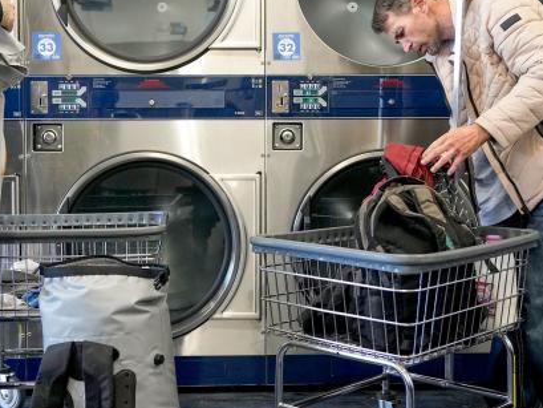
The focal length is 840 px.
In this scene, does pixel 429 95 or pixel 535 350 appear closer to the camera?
pixel 535 350

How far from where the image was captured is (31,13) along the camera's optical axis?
3.13 meters

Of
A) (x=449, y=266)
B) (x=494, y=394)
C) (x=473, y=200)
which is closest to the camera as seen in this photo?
(x=449, y=266)

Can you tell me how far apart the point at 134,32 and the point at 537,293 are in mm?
1816

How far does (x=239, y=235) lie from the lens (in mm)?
3213

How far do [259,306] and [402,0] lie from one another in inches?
52.6

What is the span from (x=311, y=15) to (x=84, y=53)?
0.99 metres

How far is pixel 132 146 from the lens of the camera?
3.18 metres

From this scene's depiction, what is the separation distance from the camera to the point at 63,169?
3.17 metres

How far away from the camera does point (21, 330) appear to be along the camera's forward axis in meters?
3.19

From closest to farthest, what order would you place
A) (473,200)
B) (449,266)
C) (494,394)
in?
(449,266) < (494,394) < (473,200)

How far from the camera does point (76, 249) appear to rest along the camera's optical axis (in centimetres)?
262

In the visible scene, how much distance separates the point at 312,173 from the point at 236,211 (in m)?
0.33

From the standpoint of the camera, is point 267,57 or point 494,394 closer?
point 494,394

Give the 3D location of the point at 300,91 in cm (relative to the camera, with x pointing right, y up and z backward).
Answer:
(11, 43, -320)

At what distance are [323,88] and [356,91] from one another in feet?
0.42

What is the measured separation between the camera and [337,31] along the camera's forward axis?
11.6 ft

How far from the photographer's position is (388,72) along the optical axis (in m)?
3.21

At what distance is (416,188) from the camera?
219 centimetres

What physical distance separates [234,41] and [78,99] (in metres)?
0.63

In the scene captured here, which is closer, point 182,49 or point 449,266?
point 449,266

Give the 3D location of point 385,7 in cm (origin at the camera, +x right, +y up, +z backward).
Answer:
(34, 59, -252)

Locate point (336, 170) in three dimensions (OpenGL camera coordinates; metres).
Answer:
(0.25, 0.13, -3.21)
